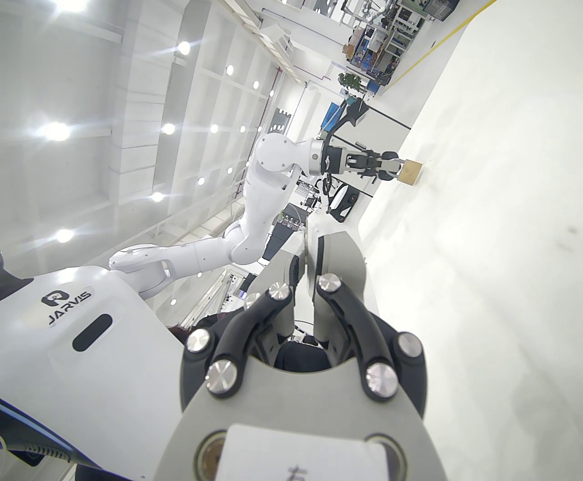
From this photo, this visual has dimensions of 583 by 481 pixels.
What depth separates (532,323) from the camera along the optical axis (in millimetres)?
147

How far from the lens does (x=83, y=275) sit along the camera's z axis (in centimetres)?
37.3

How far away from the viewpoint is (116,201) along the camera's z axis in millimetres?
3445

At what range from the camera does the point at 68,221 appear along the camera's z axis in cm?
289.0

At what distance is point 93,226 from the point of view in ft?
10.733

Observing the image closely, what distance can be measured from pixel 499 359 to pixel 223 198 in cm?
644.9

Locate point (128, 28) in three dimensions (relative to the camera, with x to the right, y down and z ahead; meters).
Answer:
(-2.129, -2.535, 2.396)

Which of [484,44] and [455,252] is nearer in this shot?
[455,252]

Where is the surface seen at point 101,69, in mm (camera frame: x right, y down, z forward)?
(-2430, -1994, 2395)

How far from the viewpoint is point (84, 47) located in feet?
6.936

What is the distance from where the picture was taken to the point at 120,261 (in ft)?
1.646

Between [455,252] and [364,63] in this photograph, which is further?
[364,63]

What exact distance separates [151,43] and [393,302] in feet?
13.702

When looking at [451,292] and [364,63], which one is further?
[364,63]

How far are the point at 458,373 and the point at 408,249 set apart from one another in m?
0.200

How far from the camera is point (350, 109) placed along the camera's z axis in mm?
411

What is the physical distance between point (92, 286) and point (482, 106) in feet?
2.303

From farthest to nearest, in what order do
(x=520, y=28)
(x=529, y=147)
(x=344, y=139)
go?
(x=344, y=139) > (x=520, y=28) > (x=529, y=147)

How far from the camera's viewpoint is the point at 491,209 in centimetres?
22.7

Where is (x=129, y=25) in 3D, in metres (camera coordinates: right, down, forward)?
(-2.108, -2.559, 2.389)

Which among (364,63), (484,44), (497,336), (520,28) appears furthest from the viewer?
(364,63)

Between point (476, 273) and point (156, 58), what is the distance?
4.282 meters

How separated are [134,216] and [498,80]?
4922 mm
